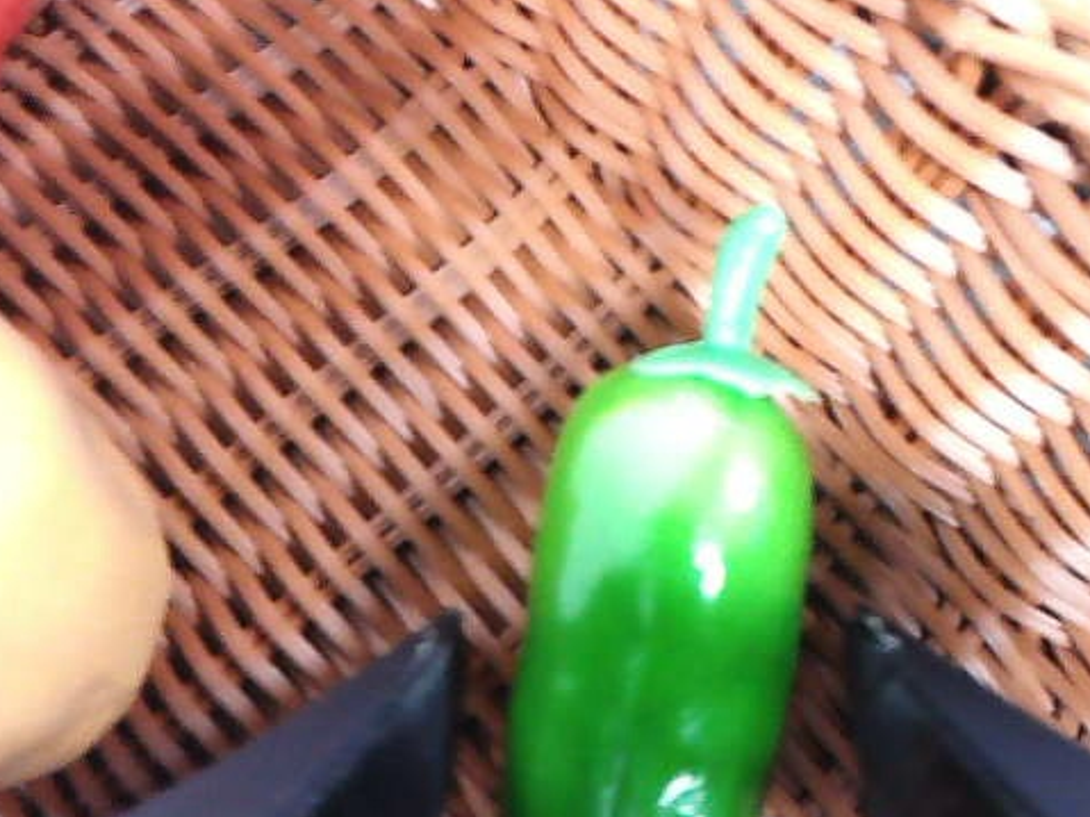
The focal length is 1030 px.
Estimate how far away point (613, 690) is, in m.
0.109
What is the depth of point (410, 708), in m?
0.108
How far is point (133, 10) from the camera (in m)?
0.156
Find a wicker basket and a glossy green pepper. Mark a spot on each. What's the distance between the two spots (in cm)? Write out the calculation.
Wicker basket: pixel (1004, 344), depth ~ 12.3 cm
Glossy green pepper: pixel (663, 642), depth ~ 10.8 cm
Offset across the image ~ 5.2 cm
Depth offset = 12.3 - 10.8 = 1.5 cm
Total distance = sqrt(offset across the image**2 + depth offset**2) = sqrt(5.2**2 + 1.5**2) = 5.4 cm
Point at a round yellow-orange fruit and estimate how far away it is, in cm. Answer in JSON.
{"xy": [3, 549], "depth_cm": 10.7}
